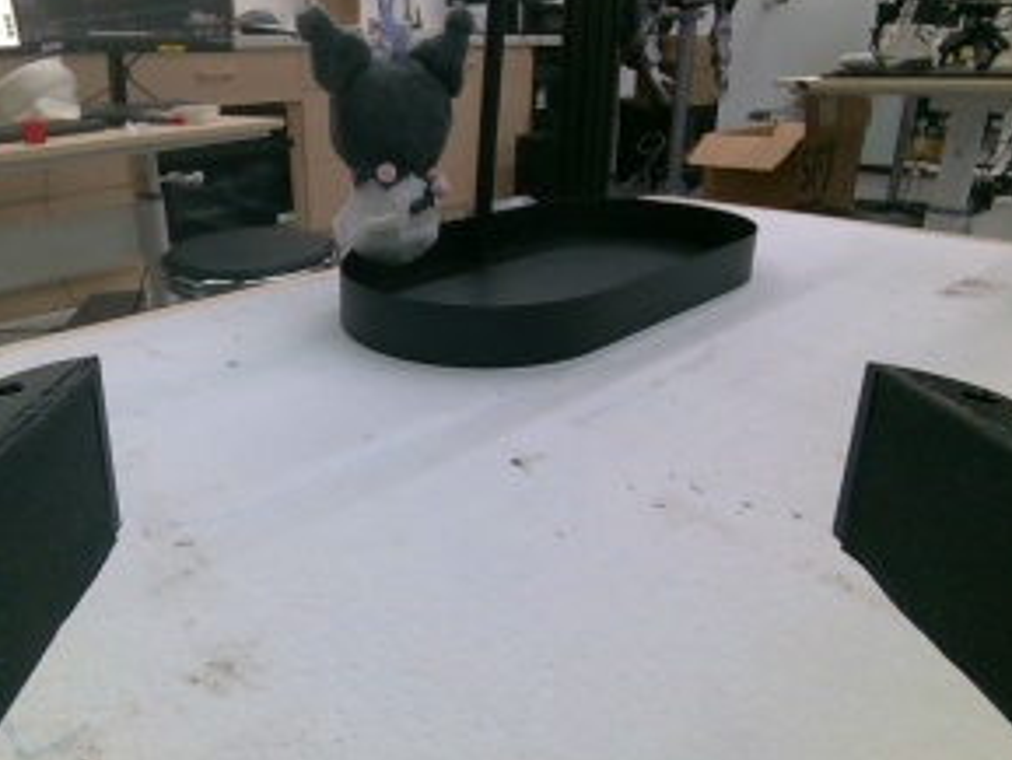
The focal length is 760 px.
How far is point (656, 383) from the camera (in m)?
0.321
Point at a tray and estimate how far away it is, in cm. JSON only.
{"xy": [555, 274], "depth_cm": 47.5}
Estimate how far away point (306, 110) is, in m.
2.774
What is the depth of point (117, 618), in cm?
19.3
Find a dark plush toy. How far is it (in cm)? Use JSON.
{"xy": [397, 89], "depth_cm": 37.0}
